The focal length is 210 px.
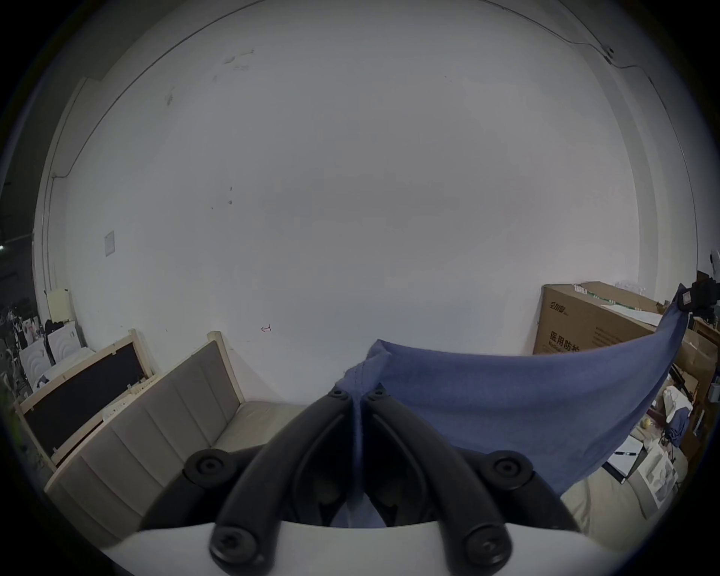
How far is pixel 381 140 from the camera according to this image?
0.655 meters

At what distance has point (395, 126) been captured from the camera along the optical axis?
2.091 ft

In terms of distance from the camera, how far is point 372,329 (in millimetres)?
816

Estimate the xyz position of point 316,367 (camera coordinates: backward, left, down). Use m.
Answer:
(-0.866, 0.189, 0.339)

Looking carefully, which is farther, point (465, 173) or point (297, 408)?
point (297, 408)

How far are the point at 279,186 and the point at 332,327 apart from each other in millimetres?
583

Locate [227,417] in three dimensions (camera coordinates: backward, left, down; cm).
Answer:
(-74.3, 61.3, 59.2)

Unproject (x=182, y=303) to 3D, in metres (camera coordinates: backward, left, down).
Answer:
(-0.839, 0.908, 0.076)

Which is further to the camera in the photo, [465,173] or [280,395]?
[280,395]

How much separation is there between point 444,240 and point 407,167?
0.296m

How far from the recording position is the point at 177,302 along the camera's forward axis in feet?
2.753

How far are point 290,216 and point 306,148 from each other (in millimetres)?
274

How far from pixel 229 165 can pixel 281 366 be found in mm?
908

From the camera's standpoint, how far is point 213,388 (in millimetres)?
710

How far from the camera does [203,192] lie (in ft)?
2.349

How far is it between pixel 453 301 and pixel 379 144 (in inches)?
25.77

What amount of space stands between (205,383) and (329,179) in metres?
0.944

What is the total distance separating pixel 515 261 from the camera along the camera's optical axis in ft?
2.386

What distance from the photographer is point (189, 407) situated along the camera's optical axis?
0.547 meters

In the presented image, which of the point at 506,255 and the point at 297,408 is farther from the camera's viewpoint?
the point at 297,408

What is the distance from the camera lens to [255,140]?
66.3 cm
